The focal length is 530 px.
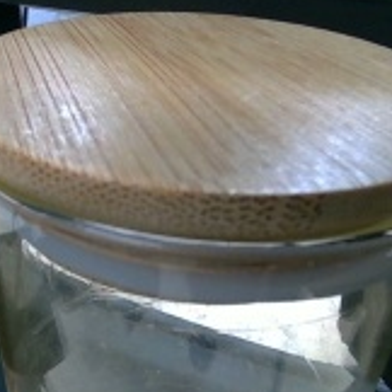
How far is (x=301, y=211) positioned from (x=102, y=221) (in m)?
0.019

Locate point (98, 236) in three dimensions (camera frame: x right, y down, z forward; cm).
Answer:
(-1.0, 0.4, 5.2)

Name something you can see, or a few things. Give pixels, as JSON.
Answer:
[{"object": "wooden lid", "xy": [209, 112]}]

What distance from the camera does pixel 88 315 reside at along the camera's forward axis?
0.057 m

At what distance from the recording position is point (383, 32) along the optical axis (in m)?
0.150

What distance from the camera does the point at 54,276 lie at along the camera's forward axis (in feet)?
0.185

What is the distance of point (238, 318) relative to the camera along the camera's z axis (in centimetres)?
5.6

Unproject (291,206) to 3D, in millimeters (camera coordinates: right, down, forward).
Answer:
(9, 1, 50)

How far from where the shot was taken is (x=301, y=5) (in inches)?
6.01

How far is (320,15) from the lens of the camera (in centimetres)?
15.3

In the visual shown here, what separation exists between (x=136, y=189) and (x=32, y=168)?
0.44 inches

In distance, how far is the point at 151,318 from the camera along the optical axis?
0.055 meters

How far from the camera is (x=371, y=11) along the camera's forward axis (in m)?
0.148
